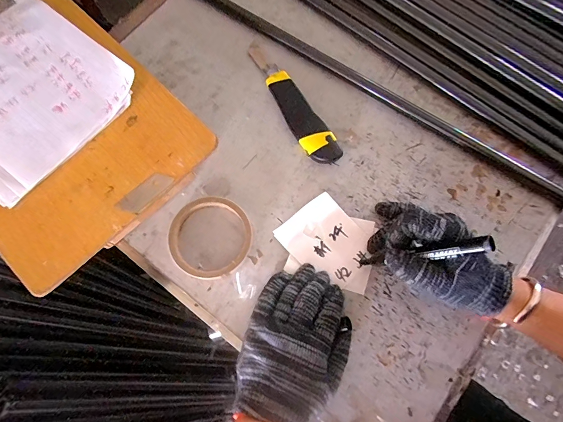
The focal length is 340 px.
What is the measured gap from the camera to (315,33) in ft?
1.530

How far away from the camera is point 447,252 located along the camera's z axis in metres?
0.298

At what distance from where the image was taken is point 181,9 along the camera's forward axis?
18.70 inches

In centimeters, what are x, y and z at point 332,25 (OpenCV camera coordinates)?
(7.1, -25.6, 46.3)

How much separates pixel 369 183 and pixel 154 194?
0.248 meters

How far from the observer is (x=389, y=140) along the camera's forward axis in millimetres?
424

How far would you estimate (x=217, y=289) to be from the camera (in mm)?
373

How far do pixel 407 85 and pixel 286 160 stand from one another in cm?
19.5

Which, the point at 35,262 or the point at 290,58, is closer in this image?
the point at 35,262

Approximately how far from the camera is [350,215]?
396 mm

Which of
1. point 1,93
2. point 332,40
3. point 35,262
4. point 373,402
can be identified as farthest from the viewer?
point 332,40

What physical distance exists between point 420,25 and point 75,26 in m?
0.406

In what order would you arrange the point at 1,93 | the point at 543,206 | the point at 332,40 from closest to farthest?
the point at 1,93 < the point at 543,206 < the point at 332,40

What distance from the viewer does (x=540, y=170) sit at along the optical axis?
411 mm

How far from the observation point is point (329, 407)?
34.2cm

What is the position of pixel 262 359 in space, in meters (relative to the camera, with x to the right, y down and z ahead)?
(-0.018, 0.139, 0.316)

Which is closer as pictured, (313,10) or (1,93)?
(1,93)

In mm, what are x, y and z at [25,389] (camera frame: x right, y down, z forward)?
(-346, 241, 455)

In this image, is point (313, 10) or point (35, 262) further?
point (313, 10)

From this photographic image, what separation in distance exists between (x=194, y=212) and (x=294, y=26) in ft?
0.972

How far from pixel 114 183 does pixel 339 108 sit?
28.4cm

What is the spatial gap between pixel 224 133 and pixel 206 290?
0.192 meters

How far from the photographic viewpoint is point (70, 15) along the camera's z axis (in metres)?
0.328
